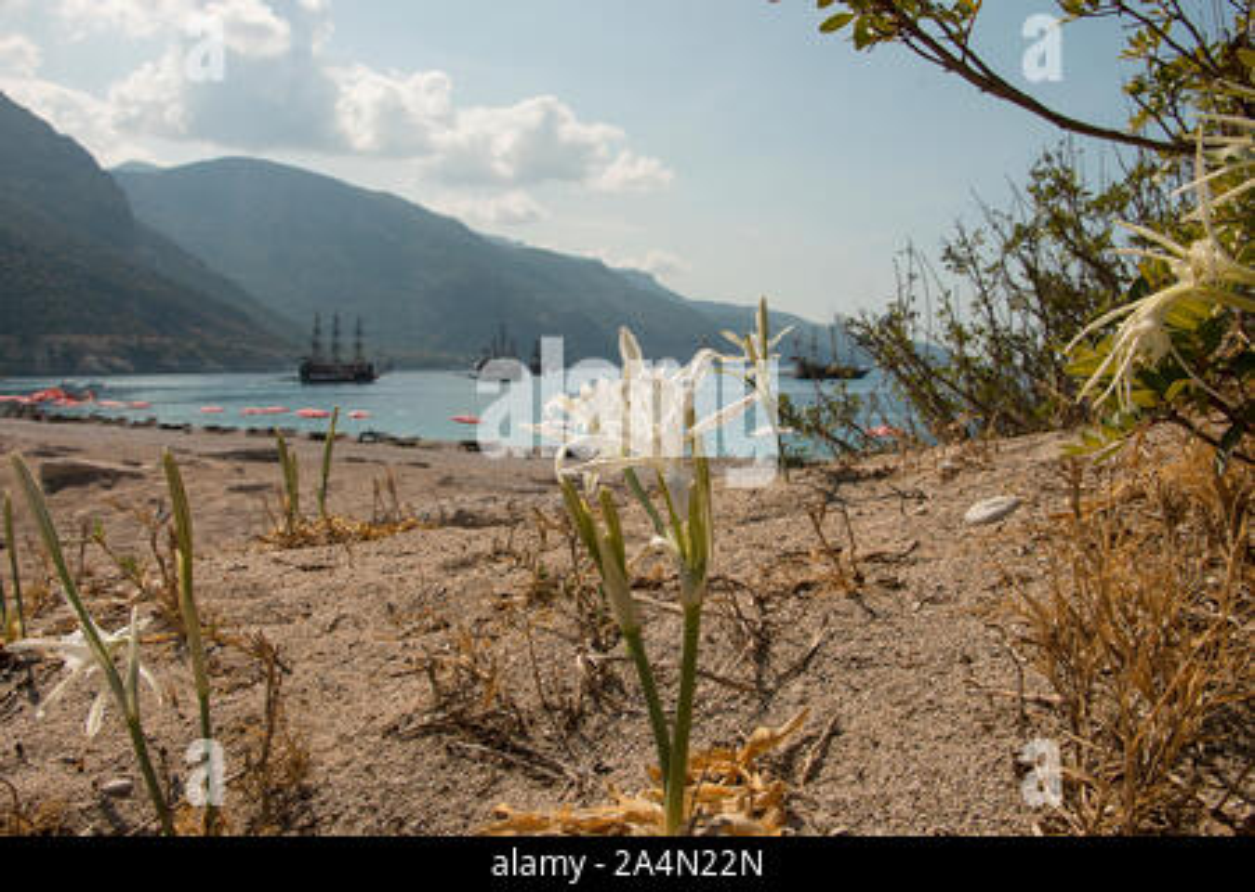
Could you figure out which of the green stem at 191,609 and the small green plant at 676,508 is farther away? The green stem
Pick the nearer of pixel 651,430 and pixel 573,714. Pixel 651,430
what is distance of pixel 743,653 to the camera 1172 mm
camera to pixel 612,759 distance pls 1020 mm
Between the small green plant at 676,508 and pixel 743,653, what's the distance? 515 mm
